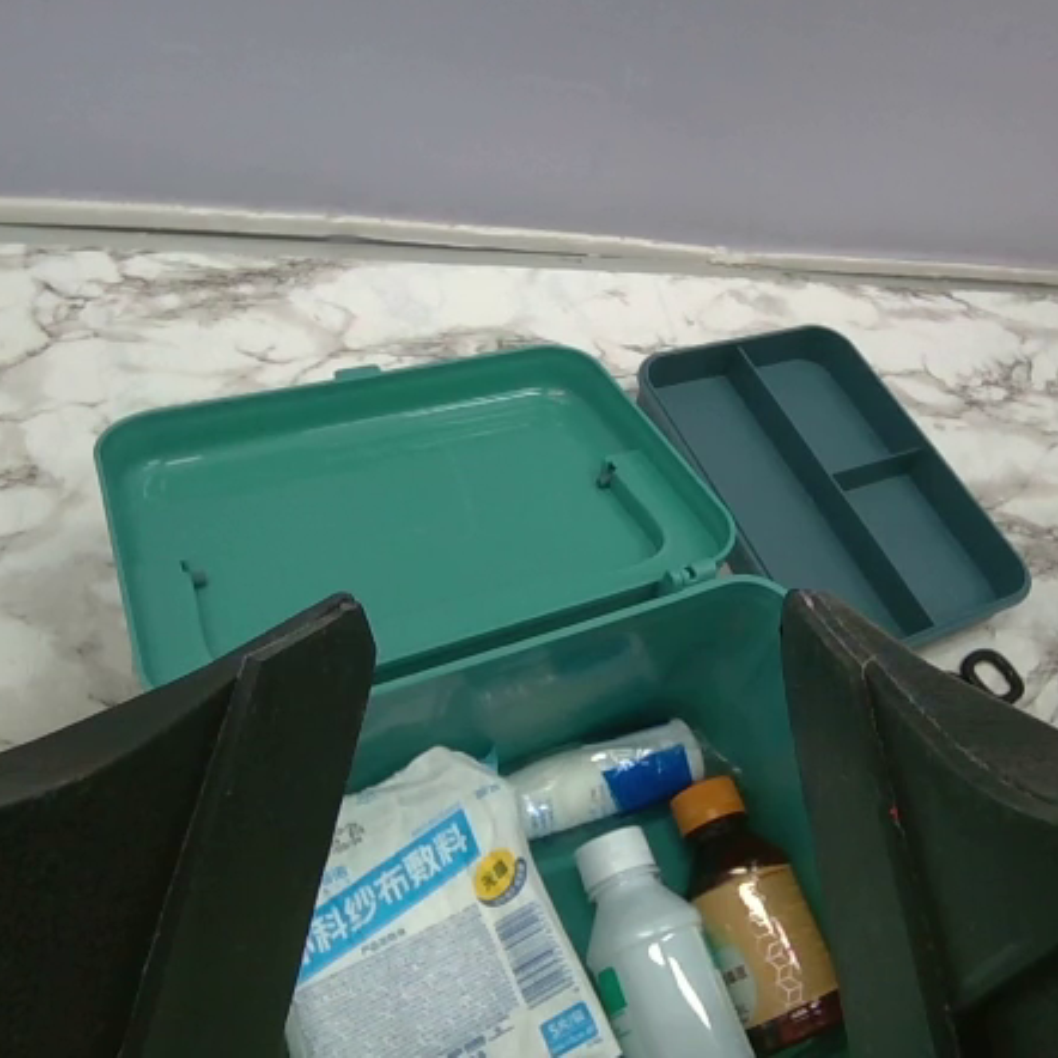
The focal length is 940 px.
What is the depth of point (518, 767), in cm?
38.4
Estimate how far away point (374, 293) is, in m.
0.564
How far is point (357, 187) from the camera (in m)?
0.587
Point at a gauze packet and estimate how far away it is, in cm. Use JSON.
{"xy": [432, 927], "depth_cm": 29.5}
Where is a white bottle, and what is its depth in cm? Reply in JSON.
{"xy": [647, 951], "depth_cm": 33.3}
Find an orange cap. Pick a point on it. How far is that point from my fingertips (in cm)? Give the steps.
Where the fingertips would meet: at (573, 613), depth: about 14.9 cm
Orange cap: at (707, 805), depth: about 37.9 cm
Ahead = object depth - fingertip depth = 37.9 - 14.9 = 23.0 cm
Right of the fingertips: about 4.3 cm
Down from the fingertips: about 10.6 cm
Straight-line distance = sqrt(ahead^2 + right^2 + down^2) = sqrt(23.0^2 + 4.3^2 + 10.6^2) = 25.7 cm
